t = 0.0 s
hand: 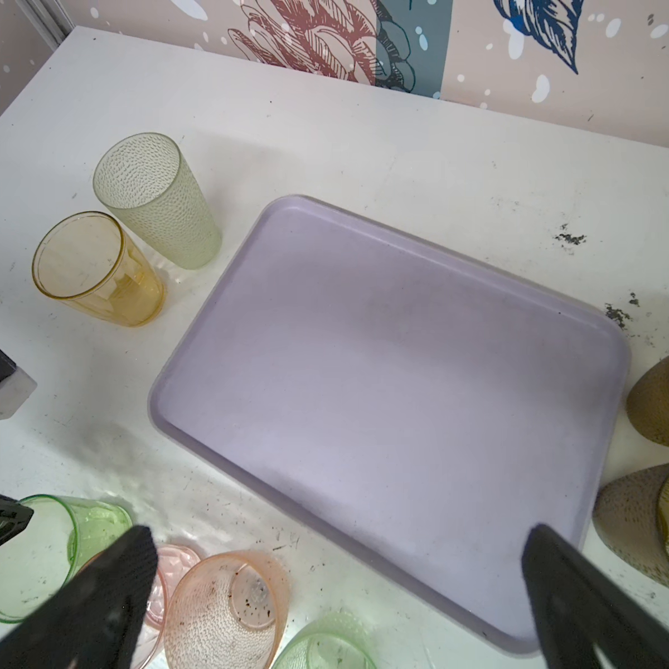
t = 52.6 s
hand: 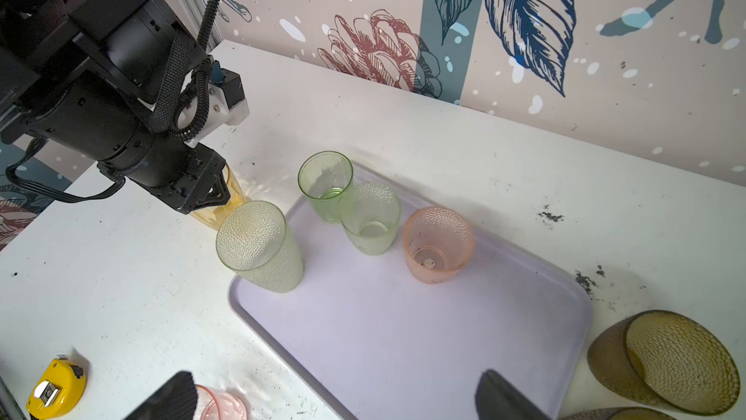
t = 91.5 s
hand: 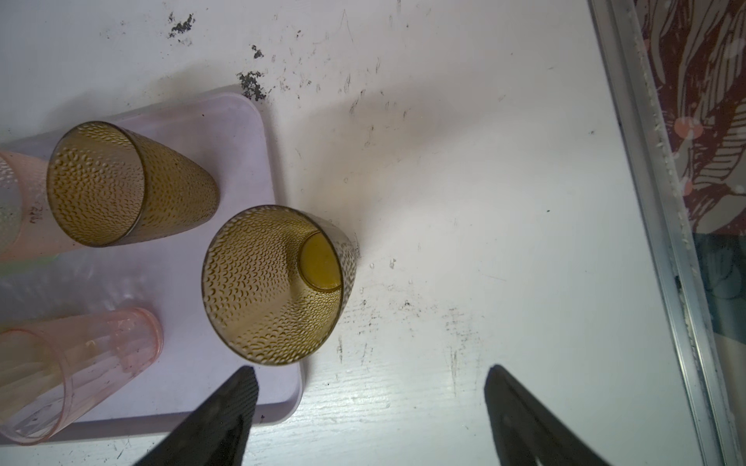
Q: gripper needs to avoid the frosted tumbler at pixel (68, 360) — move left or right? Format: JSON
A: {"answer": "right"}
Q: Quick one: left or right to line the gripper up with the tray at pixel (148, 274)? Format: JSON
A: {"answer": "left"}
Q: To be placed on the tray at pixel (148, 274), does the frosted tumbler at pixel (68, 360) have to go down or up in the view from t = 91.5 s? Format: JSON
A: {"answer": "up"}
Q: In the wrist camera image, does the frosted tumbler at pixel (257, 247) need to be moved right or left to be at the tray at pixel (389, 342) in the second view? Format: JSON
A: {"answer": "right"}
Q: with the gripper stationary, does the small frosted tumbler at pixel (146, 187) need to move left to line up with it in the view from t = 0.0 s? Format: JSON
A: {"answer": false}
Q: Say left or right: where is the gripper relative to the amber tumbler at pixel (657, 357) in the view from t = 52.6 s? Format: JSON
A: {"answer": "left"}
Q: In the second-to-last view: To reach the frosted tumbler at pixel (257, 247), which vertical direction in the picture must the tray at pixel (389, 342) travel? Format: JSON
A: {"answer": "up"}
